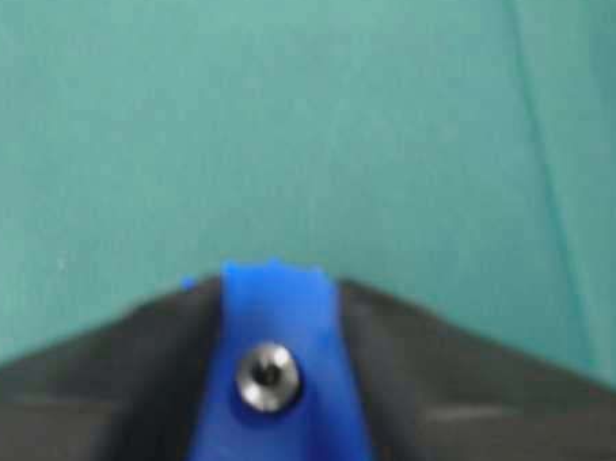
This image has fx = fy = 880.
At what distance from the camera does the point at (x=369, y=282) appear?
around 8.9in

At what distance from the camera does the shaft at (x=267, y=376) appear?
around 6.5in

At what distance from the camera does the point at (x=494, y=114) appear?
around 10.0in

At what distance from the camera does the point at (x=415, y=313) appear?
around 5.1in

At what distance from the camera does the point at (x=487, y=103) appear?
around 10.1in

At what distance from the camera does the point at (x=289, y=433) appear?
around 6.4in

